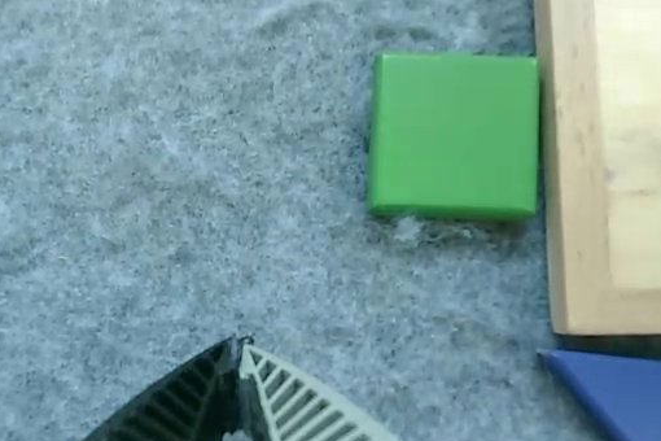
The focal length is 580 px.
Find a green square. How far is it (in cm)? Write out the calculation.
Position in the image: (454, 134)
Endpoints: (371, 133), (538, 138)
Size in the image = √((538 − 371)² + (138 − 133)²) = 167 px
Actual size ≈ 3.5 cm
Distance = focal length × actual size / size in the image = 580 × 3.5 / 167 = 12.2 cm
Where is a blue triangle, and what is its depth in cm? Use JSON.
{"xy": [629, 401], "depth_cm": 11.7}
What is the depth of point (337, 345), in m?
0.130
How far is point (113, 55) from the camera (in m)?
0.139
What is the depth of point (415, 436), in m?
0.127
